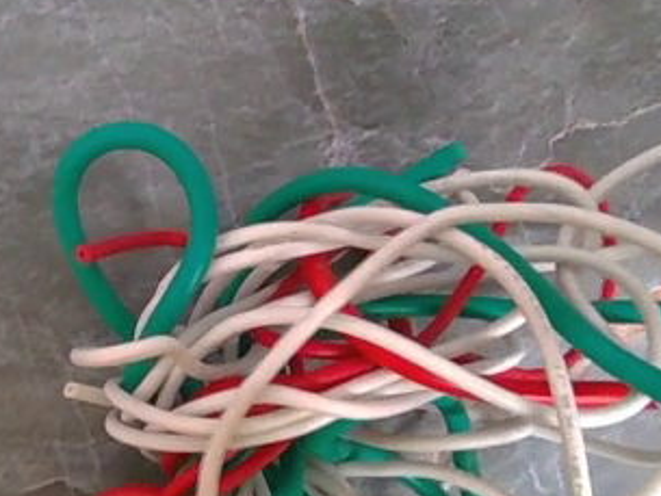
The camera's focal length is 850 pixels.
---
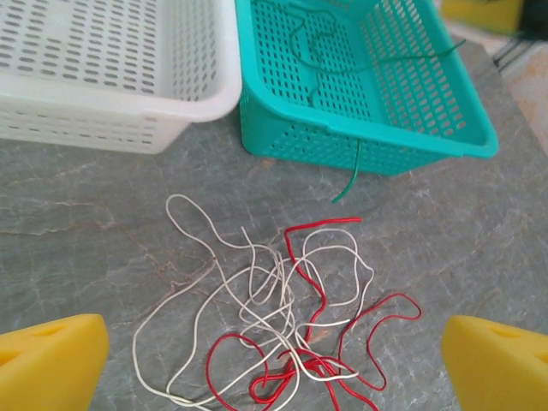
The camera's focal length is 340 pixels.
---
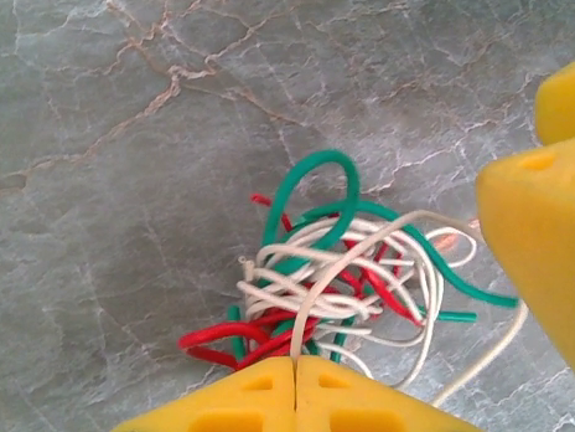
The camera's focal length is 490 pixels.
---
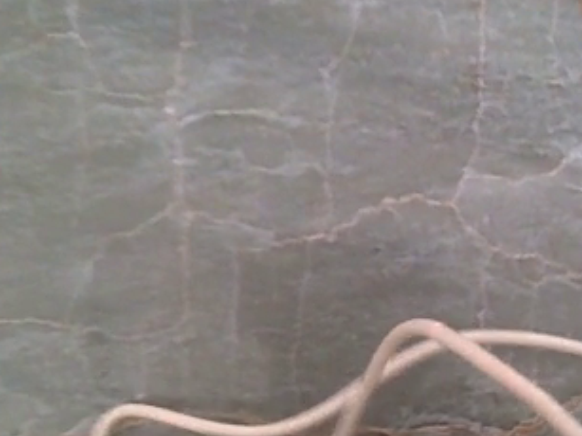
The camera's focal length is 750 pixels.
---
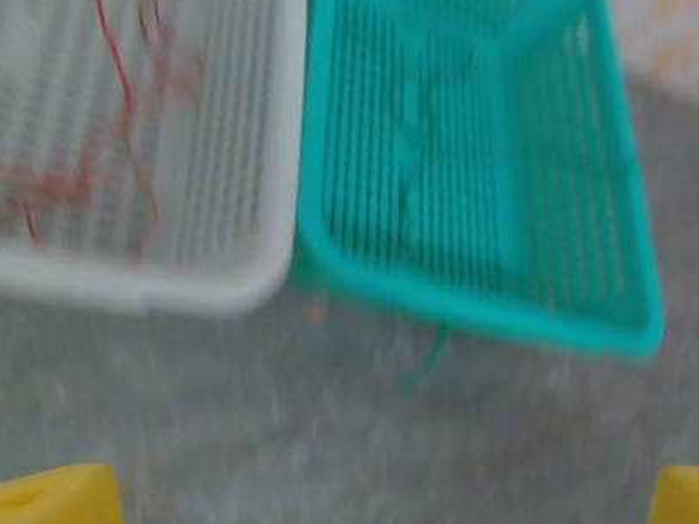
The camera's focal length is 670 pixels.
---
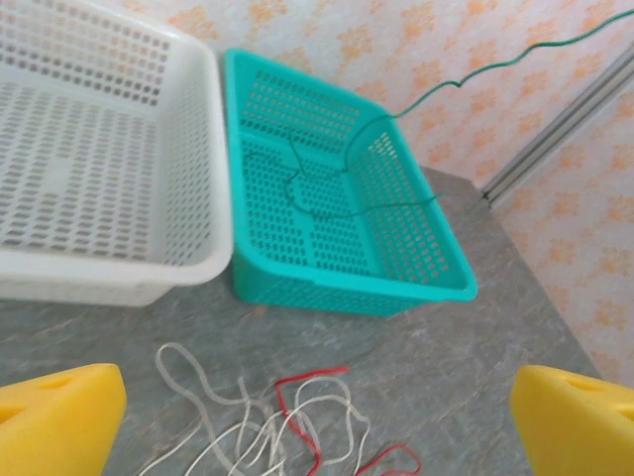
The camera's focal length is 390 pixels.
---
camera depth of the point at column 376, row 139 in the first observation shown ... 0.121 m.
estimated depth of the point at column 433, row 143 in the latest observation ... 0.753 m.
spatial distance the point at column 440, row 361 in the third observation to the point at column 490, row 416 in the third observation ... 0.028 m.
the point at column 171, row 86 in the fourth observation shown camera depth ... 0.116 m.
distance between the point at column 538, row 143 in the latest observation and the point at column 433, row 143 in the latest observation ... 0.240 m.
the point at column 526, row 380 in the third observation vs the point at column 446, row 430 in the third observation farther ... The point at column 526, row 380 in the third observation.
